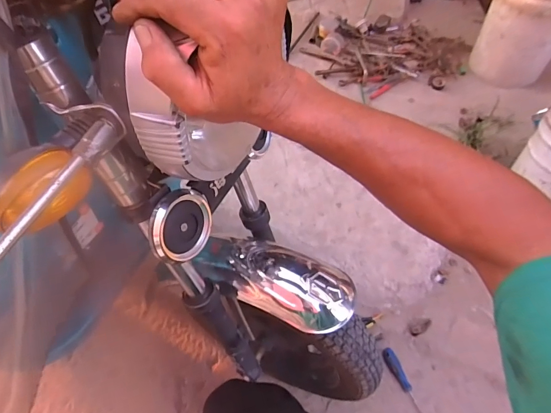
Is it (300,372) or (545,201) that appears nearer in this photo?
(545,201)

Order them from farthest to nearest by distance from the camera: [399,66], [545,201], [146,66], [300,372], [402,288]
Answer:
[399,66] → [402,288] → [300,372] → [545,201] → [146,66]

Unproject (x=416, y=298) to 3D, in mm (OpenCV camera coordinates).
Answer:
(412, 268, 1073)

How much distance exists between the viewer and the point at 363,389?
0.657 m

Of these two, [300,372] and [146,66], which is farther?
[300,372]

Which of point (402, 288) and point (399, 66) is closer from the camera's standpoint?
point (402, 288)

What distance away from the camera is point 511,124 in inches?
55.61

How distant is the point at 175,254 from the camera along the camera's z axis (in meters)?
0.376

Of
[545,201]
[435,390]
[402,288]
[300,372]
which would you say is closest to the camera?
[545,201]

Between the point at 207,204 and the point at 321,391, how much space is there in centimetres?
62.0

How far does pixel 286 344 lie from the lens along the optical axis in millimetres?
788

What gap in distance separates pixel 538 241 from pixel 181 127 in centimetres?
28.0

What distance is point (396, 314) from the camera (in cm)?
103.8

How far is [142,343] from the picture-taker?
0.932 m

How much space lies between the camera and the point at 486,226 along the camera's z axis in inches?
11.02

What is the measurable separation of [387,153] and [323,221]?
2.905 feet

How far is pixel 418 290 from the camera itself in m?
1.084

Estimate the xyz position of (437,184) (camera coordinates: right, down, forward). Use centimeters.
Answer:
(12.6, -1.8, 28.3)

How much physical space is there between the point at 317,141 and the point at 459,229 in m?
0.133

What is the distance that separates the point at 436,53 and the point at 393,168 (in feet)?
5.634

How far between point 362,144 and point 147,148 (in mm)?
171

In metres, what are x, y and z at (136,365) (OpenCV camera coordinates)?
(-0.357, 0.404, 0.905)

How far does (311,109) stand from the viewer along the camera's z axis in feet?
0.889
